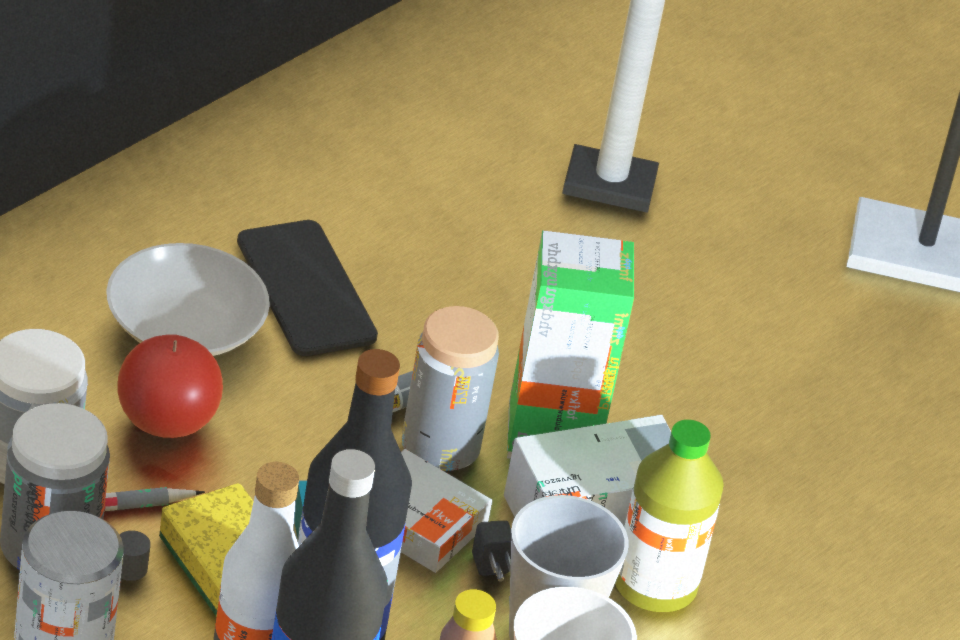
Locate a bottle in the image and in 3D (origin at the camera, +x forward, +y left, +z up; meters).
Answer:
[671, 521], at (3.079, -0.146, -0.153)

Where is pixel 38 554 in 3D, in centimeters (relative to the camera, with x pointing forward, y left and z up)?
(294.8, 32.2, -17.1)

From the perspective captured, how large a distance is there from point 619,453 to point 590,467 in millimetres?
30

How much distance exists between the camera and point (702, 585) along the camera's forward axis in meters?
3.173

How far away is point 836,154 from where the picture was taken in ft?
11.797

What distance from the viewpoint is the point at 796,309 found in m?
3.433

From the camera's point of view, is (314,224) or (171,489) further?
(314,224)

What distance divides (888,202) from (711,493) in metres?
0.562

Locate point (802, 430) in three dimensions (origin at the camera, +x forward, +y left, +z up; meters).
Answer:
(3.322, -0.265, -0.091)

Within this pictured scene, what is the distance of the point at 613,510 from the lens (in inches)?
124.36

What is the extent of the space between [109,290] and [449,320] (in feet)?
0.990

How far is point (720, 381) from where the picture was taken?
3353 millimetres

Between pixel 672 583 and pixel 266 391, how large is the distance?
381 mm

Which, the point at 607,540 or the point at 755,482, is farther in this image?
the point at 755,482

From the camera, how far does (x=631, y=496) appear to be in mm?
3113

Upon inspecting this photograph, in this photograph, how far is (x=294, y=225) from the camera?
134.33 inches

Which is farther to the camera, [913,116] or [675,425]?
[913,116]

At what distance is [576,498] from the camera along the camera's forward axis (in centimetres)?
306.9

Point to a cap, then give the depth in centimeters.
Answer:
[135,555], 307.5 centimeters
